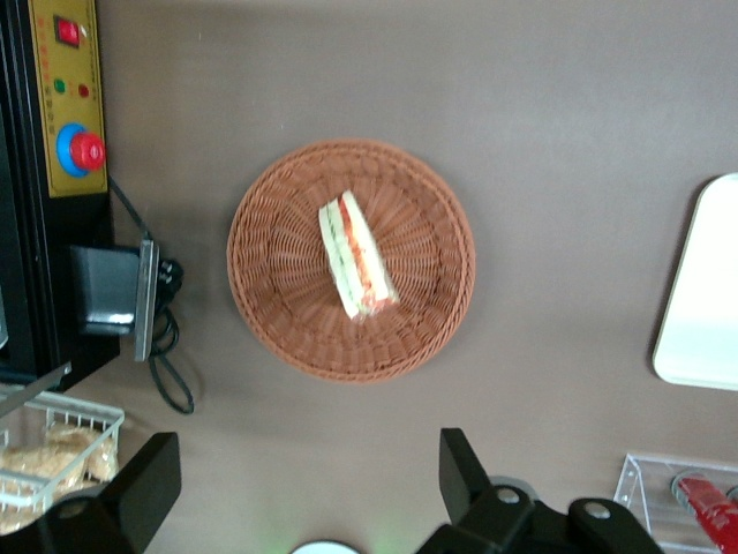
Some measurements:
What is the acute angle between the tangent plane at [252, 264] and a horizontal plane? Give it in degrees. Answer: 57
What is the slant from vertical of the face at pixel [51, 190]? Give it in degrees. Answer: 4
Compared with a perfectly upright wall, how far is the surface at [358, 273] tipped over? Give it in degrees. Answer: 51
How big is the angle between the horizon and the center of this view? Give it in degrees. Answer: 75
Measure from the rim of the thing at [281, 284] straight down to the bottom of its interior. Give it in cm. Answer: 4.6
